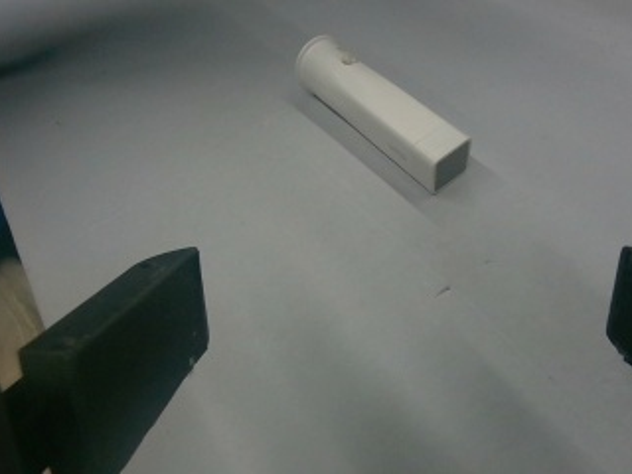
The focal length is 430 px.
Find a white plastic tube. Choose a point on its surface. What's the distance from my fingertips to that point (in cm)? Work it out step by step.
Where the fingertips would meet: pixel (402, 261), depth ≈ 11.2 cm
White plastic tube: pixel (417, 139), depth ≈ 15.9 cm
Ahead = object depth − fingertip depth = 15.9 − 11.2 = 4.7 cm
Right of the fingertips ≈ 0.9 cm
Down from the fingertips ≈ -4.2 cm
Total distance = √(ahead² + right² + down²) = √(4.7² + 0.9² + (-4.2)²) = 6.4 cm
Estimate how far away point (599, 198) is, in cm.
15.9
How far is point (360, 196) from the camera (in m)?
0.17
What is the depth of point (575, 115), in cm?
18.3
